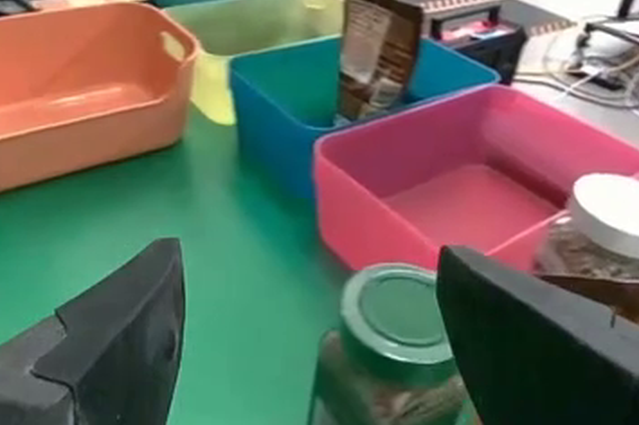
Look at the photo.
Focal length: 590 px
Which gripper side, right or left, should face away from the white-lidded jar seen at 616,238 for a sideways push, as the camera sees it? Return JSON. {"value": "left"}
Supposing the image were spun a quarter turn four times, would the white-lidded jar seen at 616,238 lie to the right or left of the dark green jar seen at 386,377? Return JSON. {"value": "right"}
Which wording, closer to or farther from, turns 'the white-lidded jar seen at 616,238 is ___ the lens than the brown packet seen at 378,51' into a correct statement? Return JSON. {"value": "closer to"}
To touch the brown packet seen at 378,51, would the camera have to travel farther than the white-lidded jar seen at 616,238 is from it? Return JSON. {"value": "yes"}
